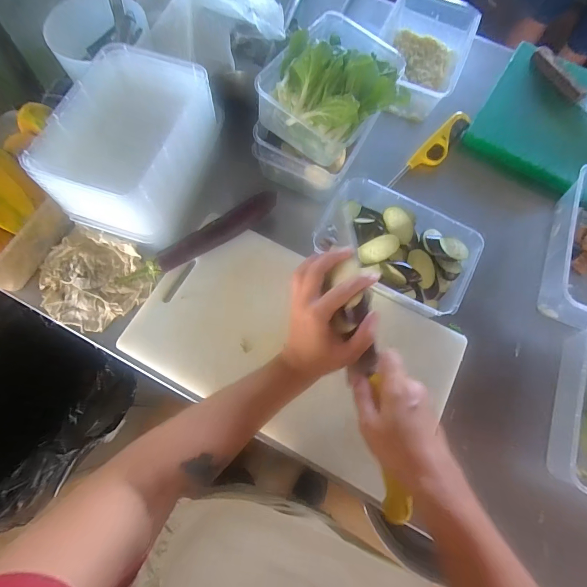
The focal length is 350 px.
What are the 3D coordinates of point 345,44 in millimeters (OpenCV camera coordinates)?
(84, -400, 559)

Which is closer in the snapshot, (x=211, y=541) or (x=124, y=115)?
(x=211, y=541)

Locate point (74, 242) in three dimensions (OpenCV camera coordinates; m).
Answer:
(-0.334, -0.077, 0.531)

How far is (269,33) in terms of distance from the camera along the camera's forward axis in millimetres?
585

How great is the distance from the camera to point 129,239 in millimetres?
506

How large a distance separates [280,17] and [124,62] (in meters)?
0.260

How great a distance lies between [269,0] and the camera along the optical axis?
21.38 inches

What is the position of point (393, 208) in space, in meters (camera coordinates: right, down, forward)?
(0.151, -0.129, 0.528)

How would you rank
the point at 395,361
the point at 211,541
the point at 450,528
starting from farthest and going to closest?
the point at 395,361, the point at 450,528, the point at 211,541

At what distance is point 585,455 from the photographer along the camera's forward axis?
0.481 metres

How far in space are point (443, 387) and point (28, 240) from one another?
1.973ft

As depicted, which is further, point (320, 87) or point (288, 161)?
point (288, 161)

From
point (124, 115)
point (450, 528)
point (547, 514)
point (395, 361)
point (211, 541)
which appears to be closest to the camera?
point (211, 541)

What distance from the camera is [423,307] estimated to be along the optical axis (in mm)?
478

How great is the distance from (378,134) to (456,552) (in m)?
0.683

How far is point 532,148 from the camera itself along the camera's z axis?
2.081 ft

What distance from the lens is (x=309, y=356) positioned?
1.203 ft

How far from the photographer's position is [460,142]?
2.131ft

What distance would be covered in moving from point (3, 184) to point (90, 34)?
299 millimetres

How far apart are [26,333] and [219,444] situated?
0.766m

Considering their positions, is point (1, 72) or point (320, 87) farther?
point (1, 72)

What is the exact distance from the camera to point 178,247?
505 millimetres

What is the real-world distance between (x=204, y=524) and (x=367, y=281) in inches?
9.78
